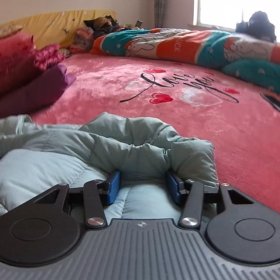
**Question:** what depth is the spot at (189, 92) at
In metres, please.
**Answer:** 0.289

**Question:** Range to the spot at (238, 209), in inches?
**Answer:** 2.3

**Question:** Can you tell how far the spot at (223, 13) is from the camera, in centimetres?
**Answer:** 132.7

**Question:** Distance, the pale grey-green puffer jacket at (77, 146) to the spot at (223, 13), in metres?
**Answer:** 2.289

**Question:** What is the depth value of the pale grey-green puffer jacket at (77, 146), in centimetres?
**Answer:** 13.2

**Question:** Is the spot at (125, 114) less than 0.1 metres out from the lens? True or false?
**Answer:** False

